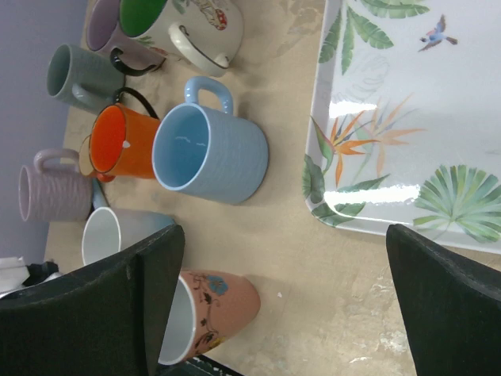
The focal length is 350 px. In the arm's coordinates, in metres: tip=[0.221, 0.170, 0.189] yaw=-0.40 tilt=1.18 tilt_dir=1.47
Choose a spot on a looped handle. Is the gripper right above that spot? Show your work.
Looped handle: pixel (199, 82)
Where the gripper would land: (407, 244)
Offset right in the picture ~ -0.187 m
Offset up in the picture ~ 0.174 m
Picture right, in the arm's axes = (cos(yaw), sin(yaw)) = (cos(-0.40), sin(-0.40)) = (0.921, -0.389)
Picture up, in the arm's axes = (-sin(yaw), cos(yaw)) = (0.389, 0.921)
Move = offset right * picture right + offset up * picture up = -0.187 * (0.921, -0.389) + 0.174 * (0.389, 0.921) = (-0.105, 0.233) m
New position = tip + move = (0.221, 0.170) + (-0.105, 0.233) = (0.116, 0.403) m
Length of the move = sqrt((-0.105)**2 + 0.233**2) = 0.256 m
Lined up (within 0.02 m)? 0.256 >= 0.02, so no
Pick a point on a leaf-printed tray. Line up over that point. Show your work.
Leaf-printed tray: pixel (463, 148)
Where the gripper would land: (407, 244)
Offset right in the picture ~ 0.050 m
Offset up in the picture ~ 0.073 m
Picture right, in the arm's axes = (cos(yaw), sin(yaw)) = (cos(-0.40), sin(-0.40)) = (0.921, -0.389)
Picture up, in the arm's axes = (-sin(yaw), cos(yaw)) = (0.389, 0.921)
Move = offset right * picture right + offset up * picture up = 0.050 * (0.921, -0.389) + 0.073 * (0.389, 0.921) = (0.074, 0.048) m
New position = tip + move = (0.221, 0.170) + (0.074, 0.048) = (0.295, 0.218) m
Length of the move = sqrt(0.074**2 + 0.048**2) = 0.088 m
Lined up before moving (within 0.02 m)? 0.088 >= 0.02, so no
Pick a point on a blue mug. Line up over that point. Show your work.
Blue mug: pixel (211, 146)
Where the gripper would land: (407, 244)
Offset right in the picture ~ -0.150 m
Offset up in the picture ~ 0.092 m
Picture right, in the arm's axes = (cos(yaw), sin(yaw)) = (cos(-0.40), sin(-0.40)) = (0.921, -0.389)
Picture up, in the arm's axes = (-sin(yaw), cos(yaw)) = (0.389, 0.921)
Move = offset right * picture right + offset up * picture up = -0.150 * (0.921, -0.389) + 0.092 * (0.389, 0.921) = (-0.102, 0.143) m
New position = tip + move = (0.221, 0.170) + (-0.102, 0.143) = (0.119, 0.313) m
Length of the move = sqrt((-0.102)**2 + 0.143**2) = 0.176 m
Lined up before moving (within 0.02 m)? 0.176 >= 0.02, so no
